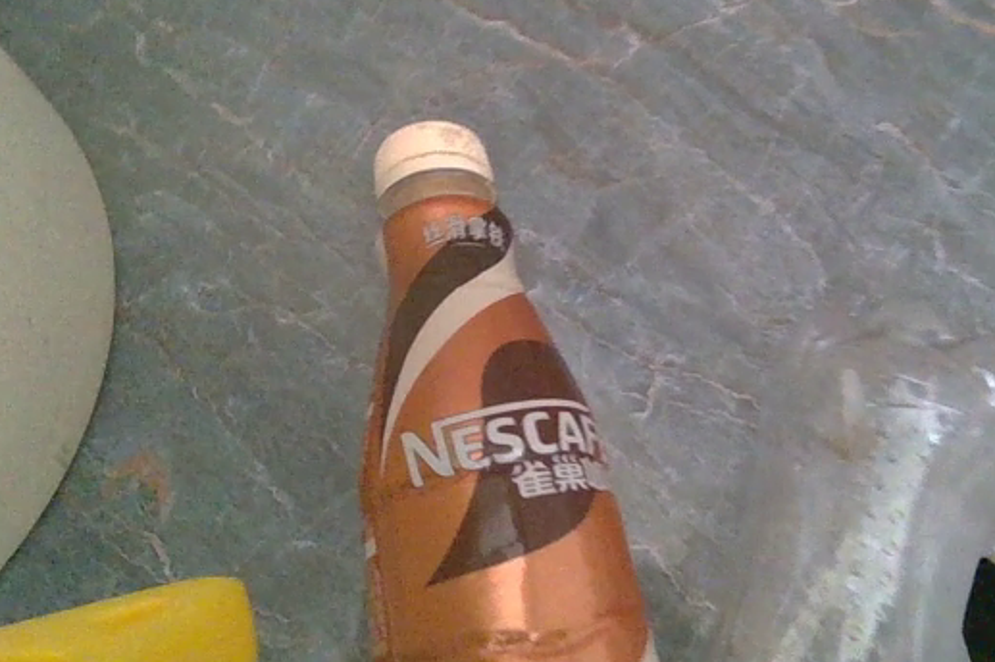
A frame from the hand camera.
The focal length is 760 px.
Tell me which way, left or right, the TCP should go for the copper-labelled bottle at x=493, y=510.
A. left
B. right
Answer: A
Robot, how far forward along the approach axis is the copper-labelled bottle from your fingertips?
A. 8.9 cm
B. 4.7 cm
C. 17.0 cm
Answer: B
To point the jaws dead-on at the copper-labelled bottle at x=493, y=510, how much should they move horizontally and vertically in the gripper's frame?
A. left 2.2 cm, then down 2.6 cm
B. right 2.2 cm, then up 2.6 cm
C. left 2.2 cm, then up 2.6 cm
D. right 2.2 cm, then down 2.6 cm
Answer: A
